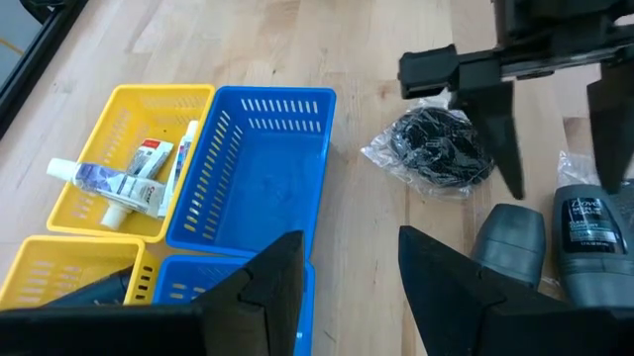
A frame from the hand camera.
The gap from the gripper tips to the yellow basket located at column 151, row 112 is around 12 inches.
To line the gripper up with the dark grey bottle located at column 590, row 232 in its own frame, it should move 7 inches to the right and 2 inches down.
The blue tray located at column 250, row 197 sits 8 inches from the gripper's fingertips.
